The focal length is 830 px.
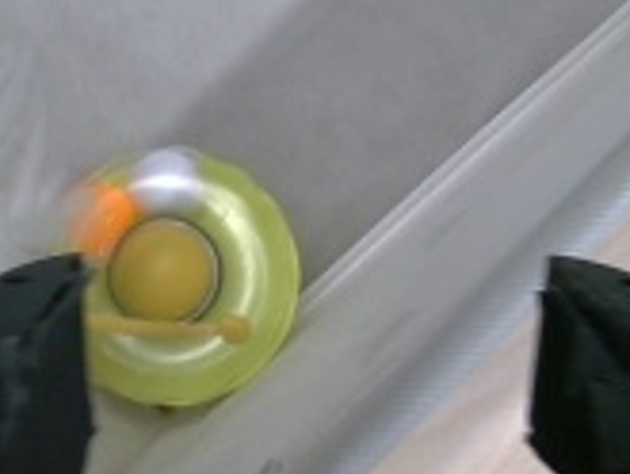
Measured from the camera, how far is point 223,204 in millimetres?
283

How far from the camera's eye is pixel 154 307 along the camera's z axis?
0.280 metres

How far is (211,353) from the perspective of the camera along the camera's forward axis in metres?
0.278

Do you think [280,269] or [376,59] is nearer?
[280,269]

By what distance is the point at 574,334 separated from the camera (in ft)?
0.307

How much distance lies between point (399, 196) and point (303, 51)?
0.226 ft

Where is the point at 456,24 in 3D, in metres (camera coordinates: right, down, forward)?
(0.055, -0.084, 0.340)

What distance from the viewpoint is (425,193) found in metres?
0.334

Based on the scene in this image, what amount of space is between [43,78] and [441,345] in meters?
0.237

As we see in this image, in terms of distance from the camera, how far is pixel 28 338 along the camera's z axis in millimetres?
82

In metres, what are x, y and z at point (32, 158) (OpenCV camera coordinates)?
(-0.112, -0.031, 0.322)

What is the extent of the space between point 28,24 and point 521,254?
247 millimetres

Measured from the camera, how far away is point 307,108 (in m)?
0.333

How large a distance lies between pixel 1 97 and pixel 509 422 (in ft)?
0.790

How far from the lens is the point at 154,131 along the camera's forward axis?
327mm

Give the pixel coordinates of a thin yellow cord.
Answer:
(189, 330)

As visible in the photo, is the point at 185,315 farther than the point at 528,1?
No

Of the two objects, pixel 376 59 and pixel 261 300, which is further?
pixel 376 59
